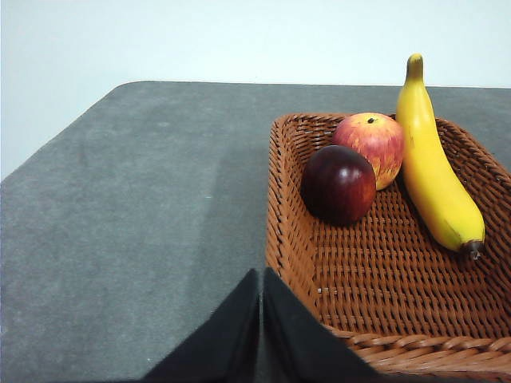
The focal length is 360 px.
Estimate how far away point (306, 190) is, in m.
0.315
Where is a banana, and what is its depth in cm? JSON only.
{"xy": [451, 215], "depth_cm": 27.7}
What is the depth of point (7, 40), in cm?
64.2
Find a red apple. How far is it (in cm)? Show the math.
Position in the image: (373, 135)
Opposite edges: (349, 116), (399, 168)
Size in pixels = sqrt((399 - 349)^2 + (168 - 116)^2) = 72 px
Actual size ≈ 6.9 cm
Distance from the camera = focal length * actual size / size in pixels = 360 * 6.9 / 72 = 34.5 cm
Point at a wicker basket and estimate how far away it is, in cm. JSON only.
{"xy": [417, 309], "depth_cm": 24.7}
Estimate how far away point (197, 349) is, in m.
0.076
